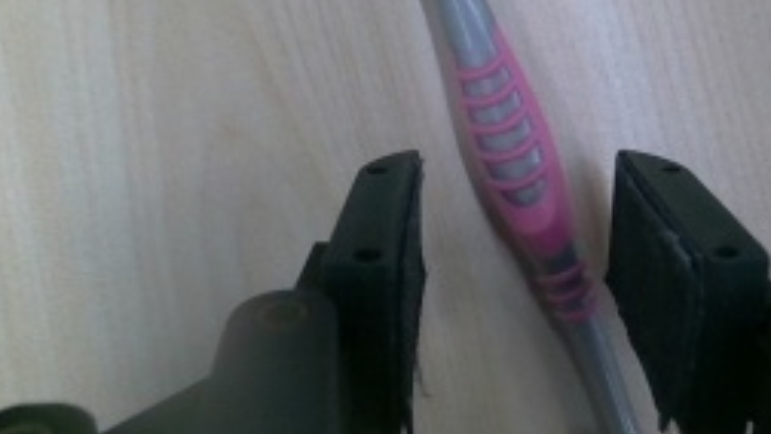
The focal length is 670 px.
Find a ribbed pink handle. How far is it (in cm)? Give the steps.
Position in the image: (527, 200)
Edge pixels: (482, 69), (565, 318)
Apparent size = sqrt((565 - 482)**2 + (318 - 69)**2) = 262 px
Real size ~ 4.6 cm
Distance from the camera = focal length * real size / apparent size = 670 * 4.6 / 262 = 11.8 cm
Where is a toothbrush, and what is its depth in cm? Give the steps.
Position in the image: (503, 136)
Edge pixels: (471, 182), (554, 151)
Apparent size = sqrt((554 - 471)**2 + (182 - 151)**2) = 89 px
Real size ~ 1.6 cm
Distance from the camera = focal length * real size / apparent size = 670 * 1.6 / 89 = 12.0 cm
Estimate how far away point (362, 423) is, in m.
0.076
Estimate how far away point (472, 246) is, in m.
0.120
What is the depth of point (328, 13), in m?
0.122
